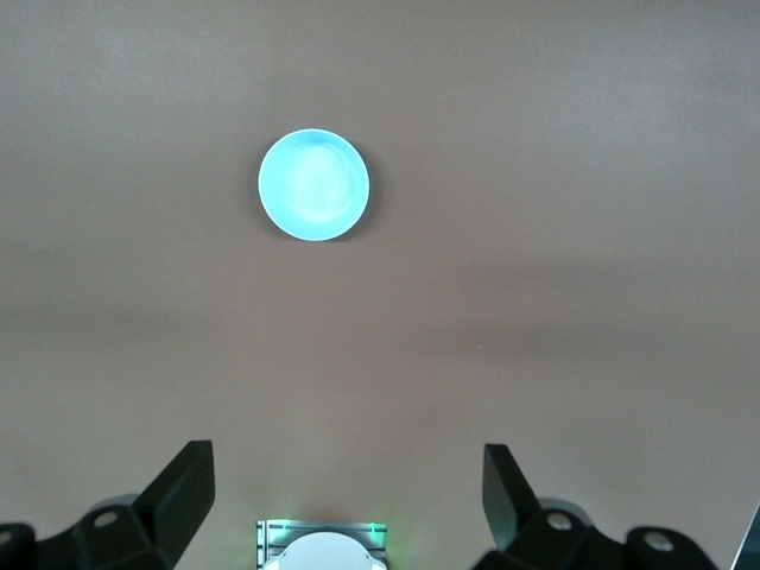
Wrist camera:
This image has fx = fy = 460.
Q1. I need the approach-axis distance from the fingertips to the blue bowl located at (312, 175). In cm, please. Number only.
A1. 39

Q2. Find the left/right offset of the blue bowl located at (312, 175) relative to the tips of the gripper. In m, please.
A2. left 0.07

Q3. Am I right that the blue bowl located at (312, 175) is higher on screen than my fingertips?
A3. yes

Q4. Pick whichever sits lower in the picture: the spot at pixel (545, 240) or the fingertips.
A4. the fingertips

